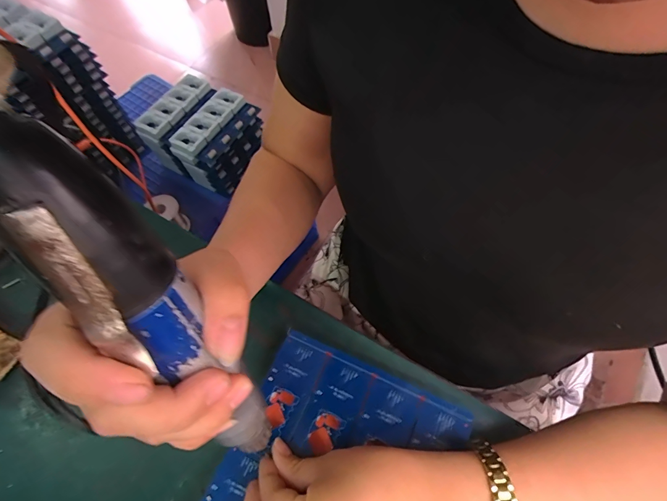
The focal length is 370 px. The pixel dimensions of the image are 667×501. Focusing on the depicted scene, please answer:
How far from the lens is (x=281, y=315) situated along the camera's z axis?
0.342 m

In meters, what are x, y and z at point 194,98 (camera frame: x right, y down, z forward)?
(-0.287, -0.312, 0.756)

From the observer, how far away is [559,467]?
0.745 ft

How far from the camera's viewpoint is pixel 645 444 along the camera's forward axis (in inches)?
9.17

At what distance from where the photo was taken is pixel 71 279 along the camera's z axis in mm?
111

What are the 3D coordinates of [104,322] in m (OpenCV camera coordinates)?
(-0.073, 0.023, 0.117)

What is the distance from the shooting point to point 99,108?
72.8 centimetres

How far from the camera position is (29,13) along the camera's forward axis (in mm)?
625

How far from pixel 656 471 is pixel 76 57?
35.36 inches

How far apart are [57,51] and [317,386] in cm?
70.1

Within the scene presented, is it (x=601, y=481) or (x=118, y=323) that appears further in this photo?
(x=601, y=481)

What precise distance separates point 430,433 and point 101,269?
25.4cm

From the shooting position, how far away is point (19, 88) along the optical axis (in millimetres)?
604

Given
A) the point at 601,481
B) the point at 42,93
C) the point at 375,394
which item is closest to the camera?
the point at 601,481

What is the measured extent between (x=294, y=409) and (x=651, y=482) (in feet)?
0.761

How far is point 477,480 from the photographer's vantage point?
0.220 meters

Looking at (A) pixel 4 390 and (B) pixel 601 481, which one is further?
(A) pixel 4 390

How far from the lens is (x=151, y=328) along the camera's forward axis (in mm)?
134

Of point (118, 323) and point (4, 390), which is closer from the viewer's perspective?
point (118, 323)

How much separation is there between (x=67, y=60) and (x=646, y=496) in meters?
0.882

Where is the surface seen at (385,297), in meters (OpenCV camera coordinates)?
(0.050, 0.045, 0.350)

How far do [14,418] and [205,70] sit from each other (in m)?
1.940

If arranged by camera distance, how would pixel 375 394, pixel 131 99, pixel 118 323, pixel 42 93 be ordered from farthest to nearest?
pixel 131 99
pixel 42 93
pixel 375 394
pixel 118 323
